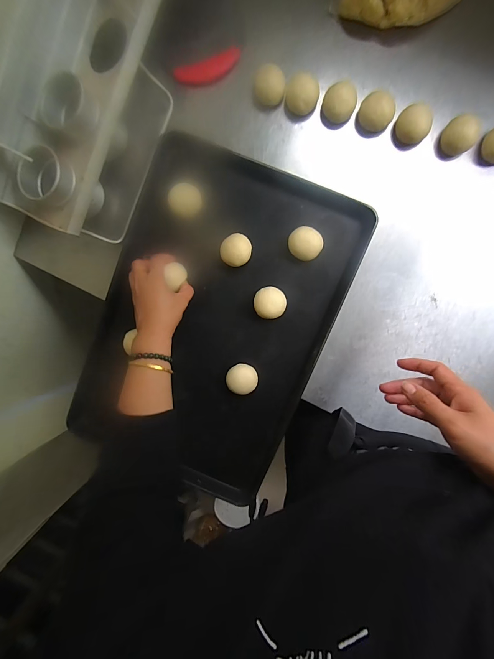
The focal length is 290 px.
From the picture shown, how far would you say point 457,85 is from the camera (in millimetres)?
480

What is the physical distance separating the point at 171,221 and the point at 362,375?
1.503 feet

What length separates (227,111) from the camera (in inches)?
20.86

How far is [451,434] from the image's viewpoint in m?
0.299

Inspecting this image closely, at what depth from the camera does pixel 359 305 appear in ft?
1.748

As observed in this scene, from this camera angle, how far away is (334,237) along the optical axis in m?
0.512

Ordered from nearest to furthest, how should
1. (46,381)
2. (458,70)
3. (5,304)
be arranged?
(458,70), (5,304), (46,381)

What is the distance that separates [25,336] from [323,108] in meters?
0.831

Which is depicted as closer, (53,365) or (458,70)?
(458,70)

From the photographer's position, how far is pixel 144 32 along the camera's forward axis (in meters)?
0.425

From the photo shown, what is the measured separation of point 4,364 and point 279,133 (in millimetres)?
807

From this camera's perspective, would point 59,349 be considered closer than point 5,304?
No

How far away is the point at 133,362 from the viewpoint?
0.416 meters

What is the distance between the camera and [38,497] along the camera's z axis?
824 millimetres

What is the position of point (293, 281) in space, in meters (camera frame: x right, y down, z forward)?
(0.086, -0.089, 0.539)

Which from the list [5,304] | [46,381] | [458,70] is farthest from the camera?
[46,381]

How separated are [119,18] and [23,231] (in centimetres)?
40.2

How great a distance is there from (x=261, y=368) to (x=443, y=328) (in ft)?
1.109

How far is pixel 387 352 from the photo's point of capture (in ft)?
1.758

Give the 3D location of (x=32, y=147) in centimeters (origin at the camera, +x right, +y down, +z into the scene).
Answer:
(-34.2, -29.2, 46.5)

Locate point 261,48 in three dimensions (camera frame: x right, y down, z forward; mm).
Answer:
(26, -492, 508)

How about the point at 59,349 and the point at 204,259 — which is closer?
the point at 204,259

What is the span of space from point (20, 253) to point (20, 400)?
420 mm
